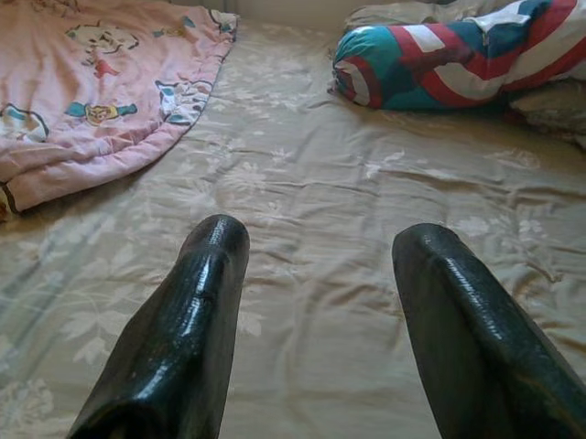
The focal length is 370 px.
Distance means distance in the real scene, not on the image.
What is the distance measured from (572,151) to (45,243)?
110.7 centimetres

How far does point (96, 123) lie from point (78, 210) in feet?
0.713

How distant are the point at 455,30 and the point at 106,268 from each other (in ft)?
2.908

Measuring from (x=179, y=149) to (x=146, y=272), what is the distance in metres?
0.289

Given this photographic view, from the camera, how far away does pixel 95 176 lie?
0.532 m

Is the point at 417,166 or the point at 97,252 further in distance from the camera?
the point at 417,166

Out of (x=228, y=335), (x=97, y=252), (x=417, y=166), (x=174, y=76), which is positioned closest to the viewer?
(x=228, y=335)

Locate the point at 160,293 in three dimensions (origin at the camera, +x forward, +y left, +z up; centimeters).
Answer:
(6.8, 2.4, -1.4)

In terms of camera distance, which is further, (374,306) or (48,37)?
(48,37)

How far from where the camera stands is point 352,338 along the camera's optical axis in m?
0.445

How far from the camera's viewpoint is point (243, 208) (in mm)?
592

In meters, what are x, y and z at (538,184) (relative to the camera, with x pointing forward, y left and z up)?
(0.772, -0.518, 0.071)

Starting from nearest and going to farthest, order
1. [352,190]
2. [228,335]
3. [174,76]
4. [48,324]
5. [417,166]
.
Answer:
[228,335], [48,324], [352,190], [417,166], [174,76]

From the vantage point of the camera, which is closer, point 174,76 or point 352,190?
point 352,190

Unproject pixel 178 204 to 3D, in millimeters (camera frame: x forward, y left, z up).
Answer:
(575, 180, 21)

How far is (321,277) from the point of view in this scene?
1.669 ft

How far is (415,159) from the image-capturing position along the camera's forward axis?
78.0 centimetres

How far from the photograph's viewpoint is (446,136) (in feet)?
2.848

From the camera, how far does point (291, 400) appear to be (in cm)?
38.2

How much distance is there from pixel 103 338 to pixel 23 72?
0.656m

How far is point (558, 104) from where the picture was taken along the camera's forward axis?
0.853m

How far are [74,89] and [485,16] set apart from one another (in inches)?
36.50

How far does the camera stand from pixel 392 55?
836 millimetres
